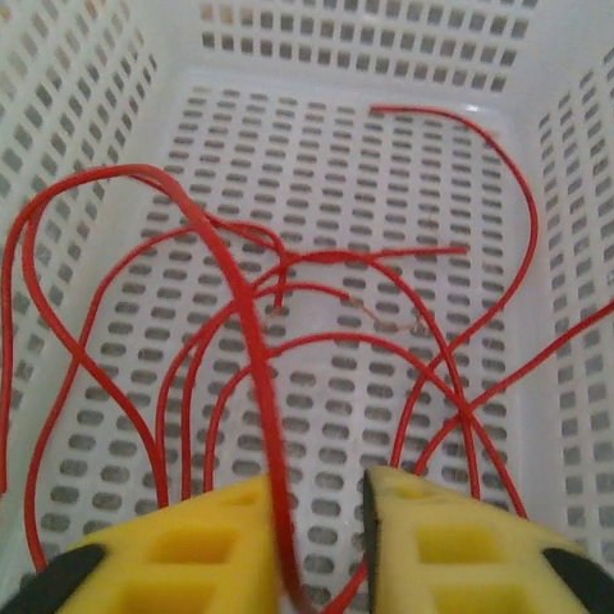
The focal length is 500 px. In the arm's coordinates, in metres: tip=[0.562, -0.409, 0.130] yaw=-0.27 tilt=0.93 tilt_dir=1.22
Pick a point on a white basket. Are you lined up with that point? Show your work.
White basket: at (241, 96)
Spot straight below the gripper: (297, 529)
Offset right in the image ≈ -0.035 m
Offset up in the image ≈ 0.213 m
Image right, in the arm's axes = (cos(yaw), sin(yaw)) = (cos(-0.27), sin(-0.27)) = (0.964, -0.267)
Image up, in the arm's axes = (-sin(yaw), cos(yaw)) = (0.267, 0.964)
Move = offset right · image right + offset up · image up = -0.035 · (0.964, -0.267) + 0.213 · (0.267, 0.964) = (0.023, 0.215) m
Target = tip + move = (0.562, -0.409) + (0.023, 0.215) = (0.585, -0.194) m
Length of the move = √(0.023² + 0.215²) = 0.216 m
Lined up (within 0.02 m)? 0.216 ≥ 0.02, so no
